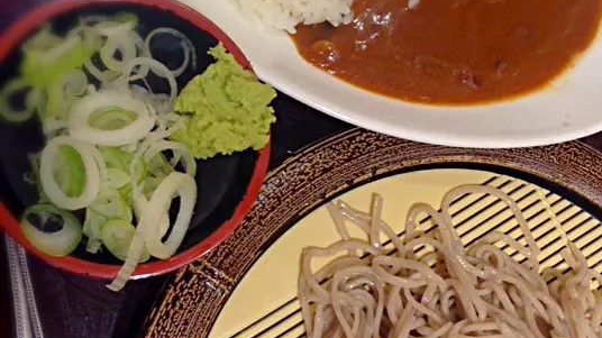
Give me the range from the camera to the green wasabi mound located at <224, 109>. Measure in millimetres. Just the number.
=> 275
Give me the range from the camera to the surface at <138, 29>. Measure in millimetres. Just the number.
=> 278
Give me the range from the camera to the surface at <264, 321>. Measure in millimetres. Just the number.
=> 297
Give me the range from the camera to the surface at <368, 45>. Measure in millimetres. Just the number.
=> 315
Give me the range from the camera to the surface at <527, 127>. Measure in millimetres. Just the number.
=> 317
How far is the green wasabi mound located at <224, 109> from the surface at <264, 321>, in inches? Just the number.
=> 2.8
